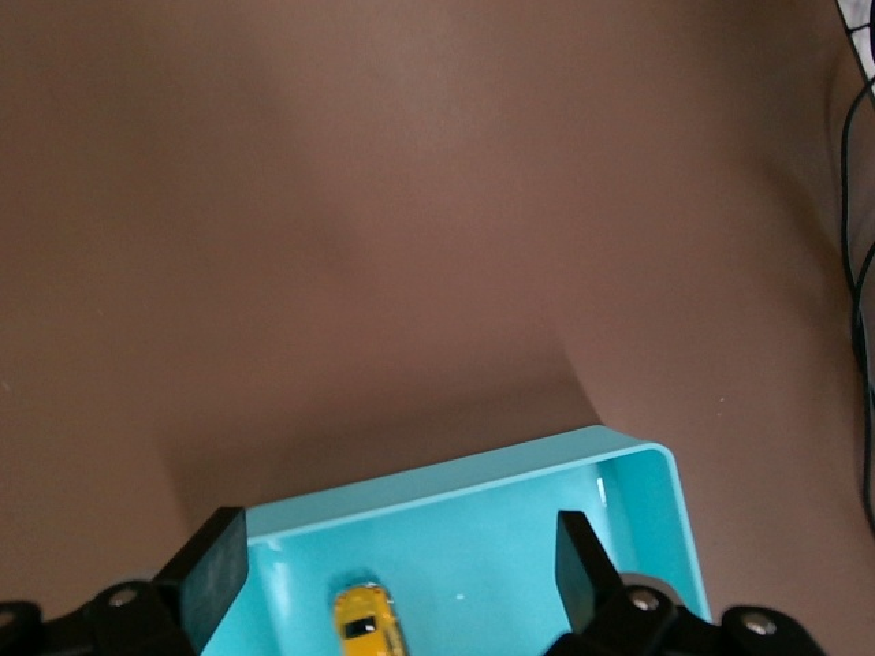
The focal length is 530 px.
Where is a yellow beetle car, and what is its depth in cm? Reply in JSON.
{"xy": [365, 622], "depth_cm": 40.0}
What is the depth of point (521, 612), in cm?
43.1
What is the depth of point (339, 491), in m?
0.41
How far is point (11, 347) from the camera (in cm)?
42.2
